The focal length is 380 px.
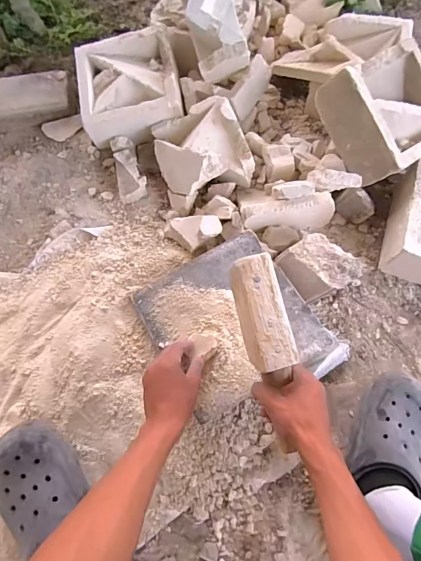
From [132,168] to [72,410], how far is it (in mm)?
472

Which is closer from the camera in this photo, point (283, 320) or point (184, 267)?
point (283, 320)

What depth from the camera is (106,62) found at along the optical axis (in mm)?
780

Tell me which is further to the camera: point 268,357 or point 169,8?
point 169,8

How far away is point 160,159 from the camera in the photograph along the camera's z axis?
29.49 inches

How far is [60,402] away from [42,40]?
2.750 feet

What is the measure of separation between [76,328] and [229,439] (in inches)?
11.85

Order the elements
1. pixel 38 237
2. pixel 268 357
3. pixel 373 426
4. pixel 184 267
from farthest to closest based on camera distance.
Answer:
pixel 38 237, pixel 184 267, pixel 373 426, pixel 268 357

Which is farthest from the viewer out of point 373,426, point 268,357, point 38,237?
point 38,237

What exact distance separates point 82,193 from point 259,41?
0.547 meters

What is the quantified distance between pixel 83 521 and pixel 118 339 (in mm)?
321

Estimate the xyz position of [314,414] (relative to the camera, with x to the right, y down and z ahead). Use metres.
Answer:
(0.123, 0.159, 0.450)

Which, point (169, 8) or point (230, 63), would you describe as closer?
point (230, 63)

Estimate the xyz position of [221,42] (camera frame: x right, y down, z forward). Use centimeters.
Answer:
(2.0, -44.0, 70.1)

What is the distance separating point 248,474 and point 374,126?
2.004 ft

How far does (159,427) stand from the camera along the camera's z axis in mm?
449

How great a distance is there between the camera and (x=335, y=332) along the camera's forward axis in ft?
2.240

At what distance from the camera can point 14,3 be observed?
2.852 ft

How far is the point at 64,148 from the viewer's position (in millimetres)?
825

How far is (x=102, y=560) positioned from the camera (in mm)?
303

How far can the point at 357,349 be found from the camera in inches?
26.70

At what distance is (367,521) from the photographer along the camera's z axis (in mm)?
359

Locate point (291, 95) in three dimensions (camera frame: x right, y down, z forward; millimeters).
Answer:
(190, -435, 890)
